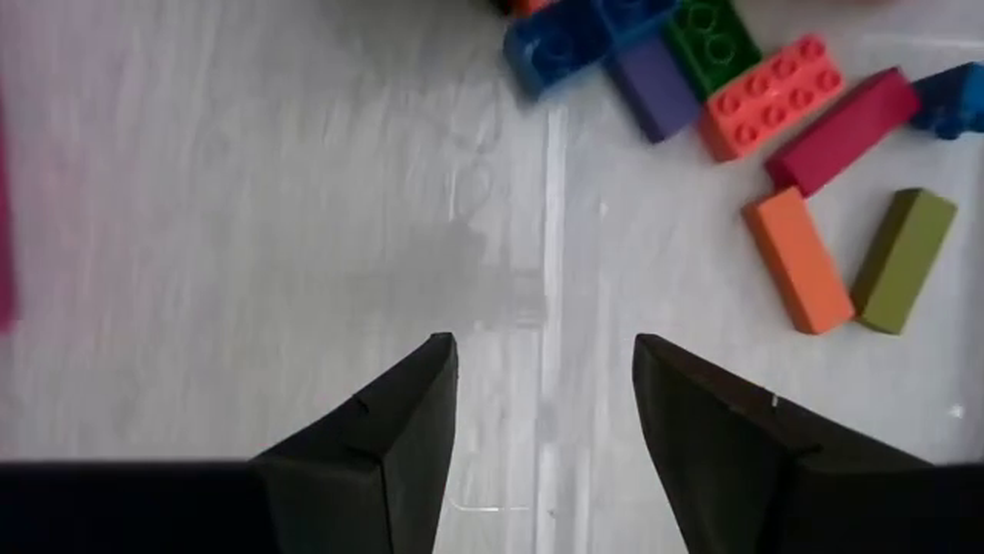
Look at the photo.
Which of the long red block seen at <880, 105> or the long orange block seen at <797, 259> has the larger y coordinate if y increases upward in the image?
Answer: the long red block
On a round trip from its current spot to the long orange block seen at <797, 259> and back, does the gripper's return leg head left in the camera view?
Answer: yes
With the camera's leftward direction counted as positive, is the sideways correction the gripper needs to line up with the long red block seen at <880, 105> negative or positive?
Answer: negative
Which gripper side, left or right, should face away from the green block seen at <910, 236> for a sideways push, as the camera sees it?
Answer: left
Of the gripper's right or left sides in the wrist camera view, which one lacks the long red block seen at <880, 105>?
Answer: left
